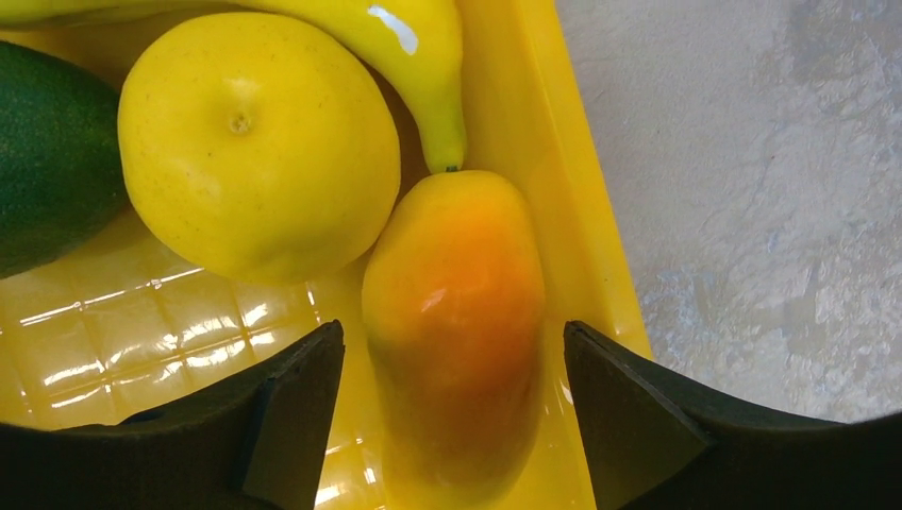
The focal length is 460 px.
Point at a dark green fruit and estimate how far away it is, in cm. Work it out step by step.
Pixel: (48, 160)
Edge pixels: (63, 62), (63, 254)
Apparent span = 254 - 62 = 192 px
Actual span ≈ 5.5 cm
Depth = focal length * actual span / apparent span = 460 * 5.5 / 192 = 13.2 cm
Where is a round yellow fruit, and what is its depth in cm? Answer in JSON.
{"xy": [254, 139], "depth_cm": 10.4}
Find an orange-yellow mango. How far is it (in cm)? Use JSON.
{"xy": [453, 266], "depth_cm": 12.9}
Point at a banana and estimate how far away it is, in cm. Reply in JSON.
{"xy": [394, 43], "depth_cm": 12.6}
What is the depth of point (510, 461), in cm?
14.2
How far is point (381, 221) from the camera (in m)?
0.130
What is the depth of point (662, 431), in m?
0.080
